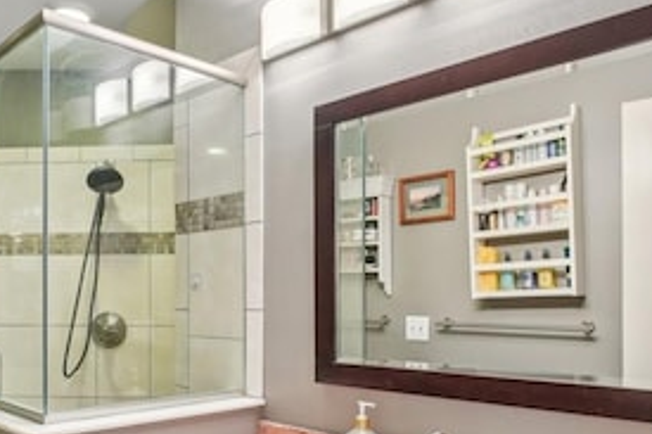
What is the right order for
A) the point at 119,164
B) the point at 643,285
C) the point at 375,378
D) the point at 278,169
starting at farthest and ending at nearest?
1. the point at 119,164
2. the point at 278,169
3. the point at 375,378
4. the point at 643,285

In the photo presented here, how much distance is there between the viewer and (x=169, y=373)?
6.19ft

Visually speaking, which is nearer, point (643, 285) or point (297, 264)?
point (643, 285)

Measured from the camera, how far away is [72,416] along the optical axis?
136cm

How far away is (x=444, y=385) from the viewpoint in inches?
55.2

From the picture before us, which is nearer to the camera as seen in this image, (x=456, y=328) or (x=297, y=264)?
(x=456, y=328)

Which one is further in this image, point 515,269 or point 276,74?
point 276,74

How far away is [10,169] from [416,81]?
120 centimetres

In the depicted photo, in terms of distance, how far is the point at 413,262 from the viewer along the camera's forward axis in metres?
1.50

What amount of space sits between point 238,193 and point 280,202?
7.3 inches

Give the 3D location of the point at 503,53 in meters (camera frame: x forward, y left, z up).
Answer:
(1.41, -0.34, 0.32)

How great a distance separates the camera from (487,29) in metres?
1.45

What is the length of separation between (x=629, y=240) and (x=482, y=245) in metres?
0.26

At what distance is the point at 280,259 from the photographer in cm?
177

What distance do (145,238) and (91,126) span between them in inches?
17.7

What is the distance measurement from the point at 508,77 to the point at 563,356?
1.86 ft

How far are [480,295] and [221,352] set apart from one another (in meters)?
0.84

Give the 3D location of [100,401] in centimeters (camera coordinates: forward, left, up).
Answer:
(152, 60, -50)

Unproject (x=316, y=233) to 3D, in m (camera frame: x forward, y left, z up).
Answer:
(1.67, 0.04, -0.05)

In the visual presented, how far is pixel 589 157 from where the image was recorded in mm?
1289

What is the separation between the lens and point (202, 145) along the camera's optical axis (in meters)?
2.00

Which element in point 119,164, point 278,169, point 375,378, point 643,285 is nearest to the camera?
point 643,285

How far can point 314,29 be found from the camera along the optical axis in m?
1.71
